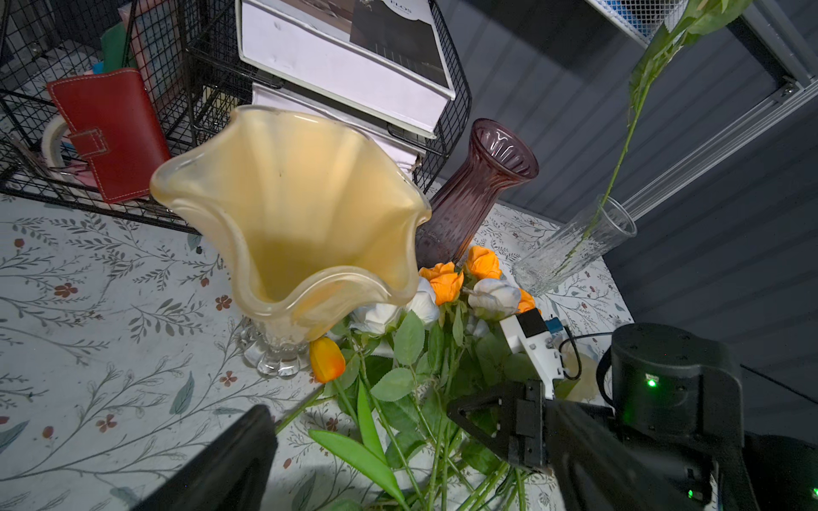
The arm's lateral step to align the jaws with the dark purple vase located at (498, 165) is 0.100 m right.
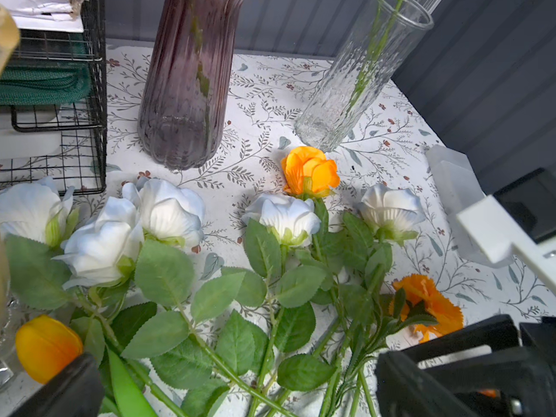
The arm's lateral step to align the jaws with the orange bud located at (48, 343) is 0.130 m left.
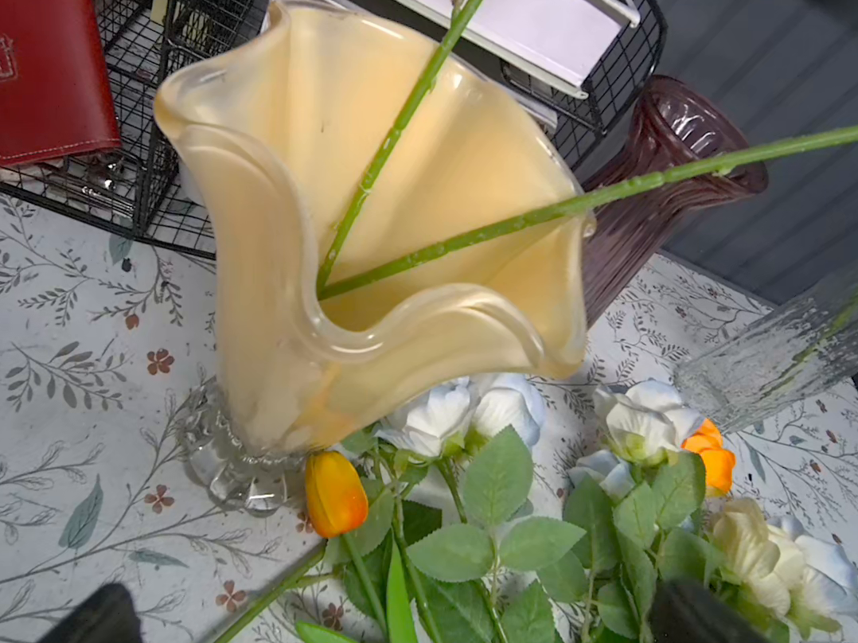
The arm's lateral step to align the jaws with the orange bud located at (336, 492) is 0.031 m left.
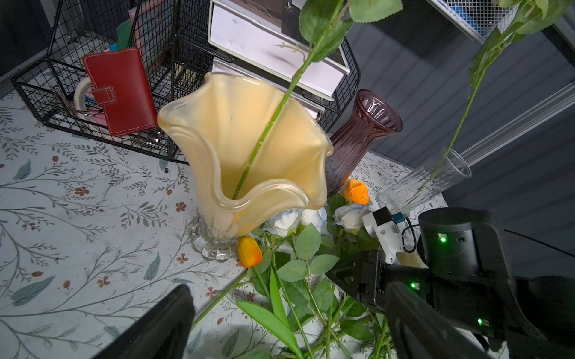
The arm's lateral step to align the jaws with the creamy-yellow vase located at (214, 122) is 0.072 m left.
